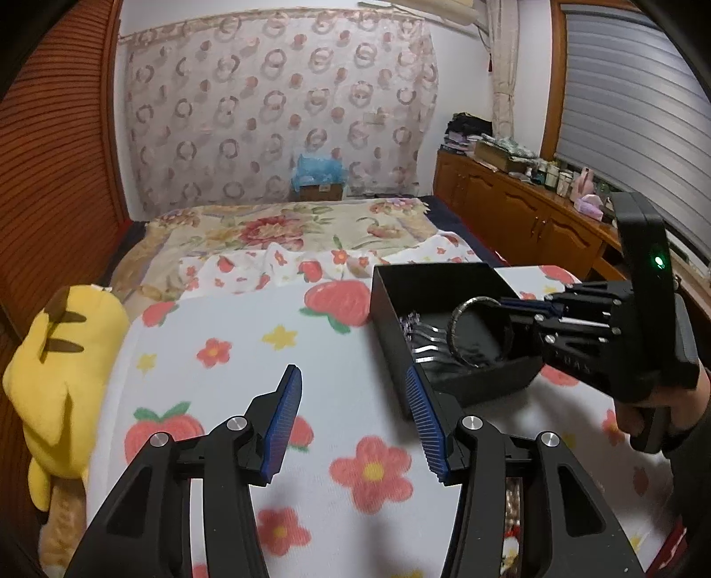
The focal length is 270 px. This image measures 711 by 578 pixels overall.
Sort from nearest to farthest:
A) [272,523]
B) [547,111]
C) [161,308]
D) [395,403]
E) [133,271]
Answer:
[272,523] < [395,403] < [161,308] < [133,271] < [547,111]

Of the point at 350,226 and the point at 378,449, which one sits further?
the point at 350,226

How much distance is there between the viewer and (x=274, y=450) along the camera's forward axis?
7.2 cm

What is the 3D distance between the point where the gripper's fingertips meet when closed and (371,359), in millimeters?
106

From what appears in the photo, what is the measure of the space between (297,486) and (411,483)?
0.08 m

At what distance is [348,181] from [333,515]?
2.08 meters

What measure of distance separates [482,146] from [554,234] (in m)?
0.79

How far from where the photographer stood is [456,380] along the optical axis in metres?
0.16

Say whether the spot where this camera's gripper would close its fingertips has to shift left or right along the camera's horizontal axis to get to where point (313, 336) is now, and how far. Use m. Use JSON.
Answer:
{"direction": "left", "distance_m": 0.038}

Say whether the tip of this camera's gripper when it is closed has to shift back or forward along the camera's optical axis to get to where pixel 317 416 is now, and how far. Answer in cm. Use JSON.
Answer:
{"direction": "forward", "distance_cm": 6.0}

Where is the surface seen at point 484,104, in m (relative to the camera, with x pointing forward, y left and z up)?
(1.659, -1.092, 1.666)

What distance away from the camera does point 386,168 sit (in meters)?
1.91

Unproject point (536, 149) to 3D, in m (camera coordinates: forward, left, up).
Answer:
(1.403, -1.298, 1.093)

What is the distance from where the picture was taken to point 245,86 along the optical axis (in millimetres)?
1275

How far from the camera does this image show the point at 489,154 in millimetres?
1434

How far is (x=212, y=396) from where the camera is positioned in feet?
0.63

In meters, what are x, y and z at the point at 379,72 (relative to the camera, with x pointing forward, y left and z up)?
(1.419, -0.176, 1.630)

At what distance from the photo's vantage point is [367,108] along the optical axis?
1599 millimetres

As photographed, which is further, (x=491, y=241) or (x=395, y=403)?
(x=491, y=241)

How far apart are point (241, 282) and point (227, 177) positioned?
1.38 meters

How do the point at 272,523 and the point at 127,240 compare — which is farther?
the point at 127,240

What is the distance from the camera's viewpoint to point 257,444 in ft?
0.22

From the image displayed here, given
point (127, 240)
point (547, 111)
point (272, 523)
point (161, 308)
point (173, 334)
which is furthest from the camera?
point (547, 111)

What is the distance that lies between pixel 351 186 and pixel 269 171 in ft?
2.06

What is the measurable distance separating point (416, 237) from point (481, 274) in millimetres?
821

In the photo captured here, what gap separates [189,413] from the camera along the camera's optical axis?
0.581 feet

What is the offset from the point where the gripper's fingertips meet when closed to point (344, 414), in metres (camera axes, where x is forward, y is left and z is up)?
(0.063, 0.008, -0.049)
